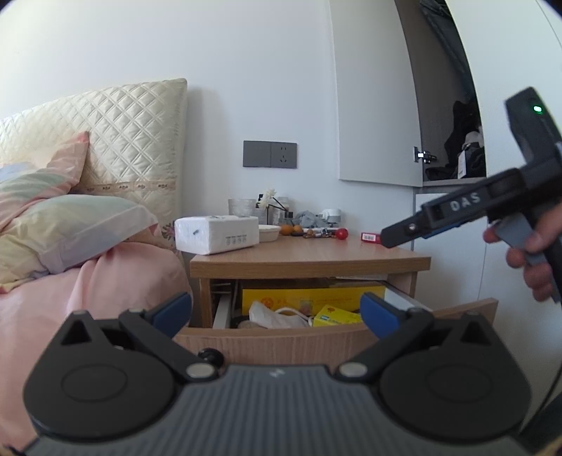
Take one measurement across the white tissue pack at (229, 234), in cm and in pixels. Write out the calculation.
True size ≈ 15.7 cm
Opposite edges: (174, 236), (259, 233)
Size in the image = √((259 - 174)² + (236 - 233)²) = 85 px
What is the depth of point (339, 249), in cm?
47.7
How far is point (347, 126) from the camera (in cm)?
79.8
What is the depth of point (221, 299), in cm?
40.4
